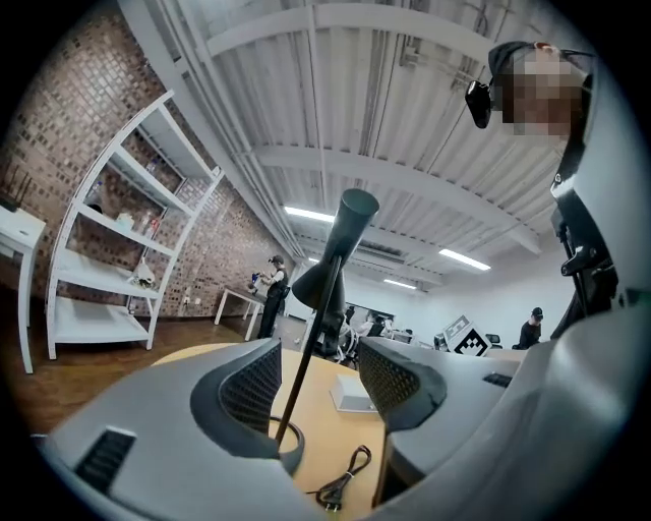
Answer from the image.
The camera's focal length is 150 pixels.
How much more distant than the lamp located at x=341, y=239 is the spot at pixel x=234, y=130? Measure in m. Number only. 1.29
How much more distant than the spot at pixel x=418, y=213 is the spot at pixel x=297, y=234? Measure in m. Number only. 2.63
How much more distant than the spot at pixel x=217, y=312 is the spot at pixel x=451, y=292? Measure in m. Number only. 1.11
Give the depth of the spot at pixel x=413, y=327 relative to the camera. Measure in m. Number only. 4.51
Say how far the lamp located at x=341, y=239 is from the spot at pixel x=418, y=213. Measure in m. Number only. 2.88
